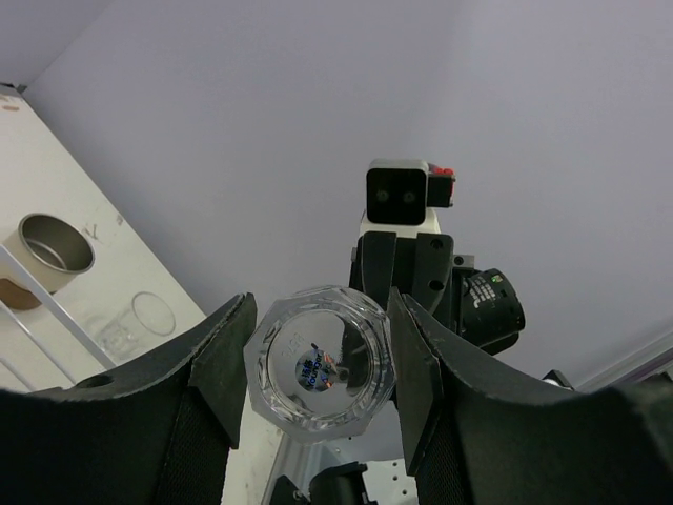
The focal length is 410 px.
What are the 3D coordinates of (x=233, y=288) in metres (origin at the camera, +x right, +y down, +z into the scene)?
(-0.205, 0.062, 0.768)

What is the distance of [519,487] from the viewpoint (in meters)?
0.048

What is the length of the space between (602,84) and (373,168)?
0.553m

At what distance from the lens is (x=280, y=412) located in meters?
0.121

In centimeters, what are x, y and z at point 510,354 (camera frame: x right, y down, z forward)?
(30.1, 17.7, 73.4)

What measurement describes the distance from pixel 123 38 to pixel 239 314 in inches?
29.82

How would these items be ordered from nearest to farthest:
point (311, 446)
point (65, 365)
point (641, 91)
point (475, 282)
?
1. point (475, 282)
2. point (65, 365)
3. point (641, 91)
4. point (311, 446)

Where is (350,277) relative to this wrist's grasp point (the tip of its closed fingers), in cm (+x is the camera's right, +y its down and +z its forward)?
(1.3, -1.0, 12.2)

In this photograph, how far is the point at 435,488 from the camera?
8.2 cm

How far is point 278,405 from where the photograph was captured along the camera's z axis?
0.399ft

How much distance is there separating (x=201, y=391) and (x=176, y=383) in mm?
15

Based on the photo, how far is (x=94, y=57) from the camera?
27.40 inches

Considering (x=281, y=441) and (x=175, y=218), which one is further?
(x=175, y=218)

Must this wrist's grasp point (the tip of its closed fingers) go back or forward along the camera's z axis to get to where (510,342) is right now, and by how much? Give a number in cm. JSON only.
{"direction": "forward", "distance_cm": 19.4}

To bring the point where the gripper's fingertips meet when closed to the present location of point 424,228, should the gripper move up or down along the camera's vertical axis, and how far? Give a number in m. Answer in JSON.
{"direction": "up", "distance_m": 0.043}

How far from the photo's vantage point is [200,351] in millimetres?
94

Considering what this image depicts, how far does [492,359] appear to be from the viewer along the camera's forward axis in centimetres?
8.7

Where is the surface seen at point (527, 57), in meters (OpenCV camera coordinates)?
(0.285, -0.306, 0.627)

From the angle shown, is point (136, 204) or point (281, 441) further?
point (136, 204)

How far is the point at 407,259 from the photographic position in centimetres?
24.9

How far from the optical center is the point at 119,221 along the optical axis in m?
0.680

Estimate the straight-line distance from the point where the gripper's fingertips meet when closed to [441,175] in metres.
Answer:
0.170

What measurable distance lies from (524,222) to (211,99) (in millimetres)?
568

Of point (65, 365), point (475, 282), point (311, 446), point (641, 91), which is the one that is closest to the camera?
point (475, 282)

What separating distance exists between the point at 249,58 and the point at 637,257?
72.6 cm

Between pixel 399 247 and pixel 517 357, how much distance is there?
0.585 metres

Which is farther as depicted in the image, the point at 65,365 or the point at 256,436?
the point at 256,436
